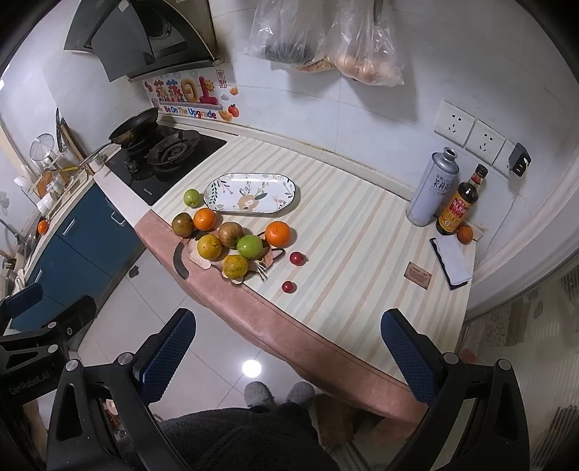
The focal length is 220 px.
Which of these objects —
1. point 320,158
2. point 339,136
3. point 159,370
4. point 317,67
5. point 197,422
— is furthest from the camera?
point 320,158

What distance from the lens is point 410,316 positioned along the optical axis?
0.44 m

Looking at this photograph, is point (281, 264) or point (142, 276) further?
point (142, 276)

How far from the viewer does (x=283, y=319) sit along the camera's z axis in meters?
0.46

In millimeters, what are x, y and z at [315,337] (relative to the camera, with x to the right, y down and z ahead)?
(58, 189, 439)

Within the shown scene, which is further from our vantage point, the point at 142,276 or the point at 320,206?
the point at 142,276

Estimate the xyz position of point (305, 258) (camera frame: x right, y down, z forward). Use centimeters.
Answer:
(4.3, 2.9, 53.5)

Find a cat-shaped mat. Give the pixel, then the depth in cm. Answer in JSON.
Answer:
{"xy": [268, 259], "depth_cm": 53.9}

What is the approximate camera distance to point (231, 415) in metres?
0.32

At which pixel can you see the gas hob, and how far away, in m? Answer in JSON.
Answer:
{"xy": [163, 159], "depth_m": 0.770}

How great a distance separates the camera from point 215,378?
105.2cm

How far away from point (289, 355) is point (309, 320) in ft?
0.28

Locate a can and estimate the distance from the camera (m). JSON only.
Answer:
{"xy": [432, 188], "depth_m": 0.447}

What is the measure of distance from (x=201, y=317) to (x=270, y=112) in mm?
1150

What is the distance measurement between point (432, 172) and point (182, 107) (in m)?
1.14

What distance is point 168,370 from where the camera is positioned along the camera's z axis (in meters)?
0.08

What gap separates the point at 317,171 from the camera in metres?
0.69

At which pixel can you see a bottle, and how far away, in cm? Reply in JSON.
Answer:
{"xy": [458, 207], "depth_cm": 44.8}

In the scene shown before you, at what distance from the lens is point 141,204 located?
0.68 meters

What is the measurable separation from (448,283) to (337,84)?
59.6 cm

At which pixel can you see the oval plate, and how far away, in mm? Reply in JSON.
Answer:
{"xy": [250, 194], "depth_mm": 646}

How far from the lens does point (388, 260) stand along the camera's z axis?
1.701 feet
